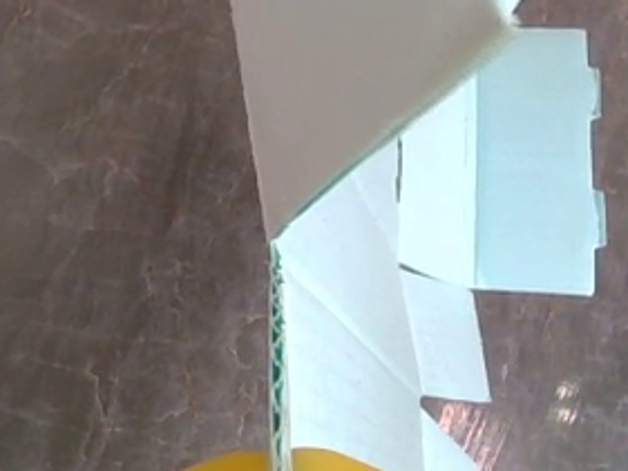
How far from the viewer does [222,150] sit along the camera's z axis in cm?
39.4

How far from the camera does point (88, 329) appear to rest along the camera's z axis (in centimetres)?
34.7

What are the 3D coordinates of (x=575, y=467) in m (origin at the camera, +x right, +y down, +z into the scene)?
(0.117, 0.104, 0.410)

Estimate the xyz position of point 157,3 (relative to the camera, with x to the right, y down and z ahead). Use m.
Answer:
(-0.074, -0.110, 0.405)

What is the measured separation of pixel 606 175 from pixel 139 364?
270 mm

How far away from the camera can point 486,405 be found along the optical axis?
0.403 metres

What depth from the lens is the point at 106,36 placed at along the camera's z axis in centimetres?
38.9

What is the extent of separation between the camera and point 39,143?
0.362 metres

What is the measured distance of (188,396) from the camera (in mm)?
354

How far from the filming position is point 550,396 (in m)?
0.417

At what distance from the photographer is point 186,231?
1.231 ft

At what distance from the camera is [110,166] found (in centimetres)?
37.1

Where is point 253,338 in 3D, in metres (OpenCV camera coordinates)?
(-0.026, 0.043, 0.372)
